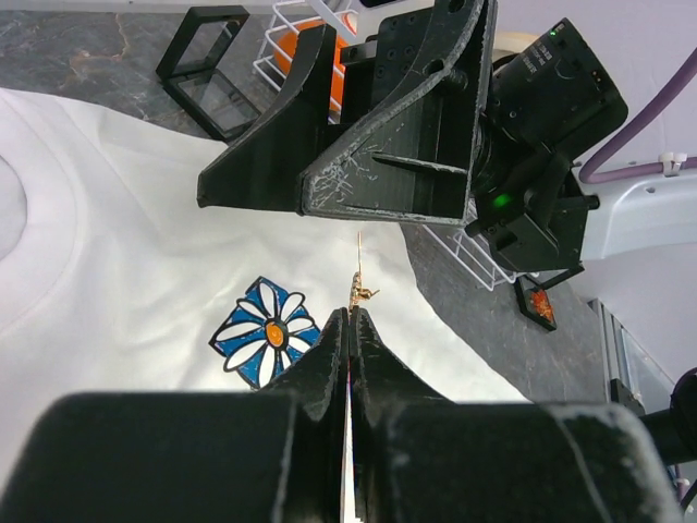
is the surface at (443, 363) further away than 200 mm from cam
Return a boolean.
True
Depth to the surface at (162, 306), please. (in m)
0.253 m
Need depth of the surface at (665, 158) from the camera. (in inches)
11.4 in
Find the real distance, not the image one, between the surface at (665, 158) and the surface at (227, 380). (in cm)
32.6 cm
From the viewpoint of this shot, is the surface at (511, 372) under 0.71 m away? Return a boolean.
True
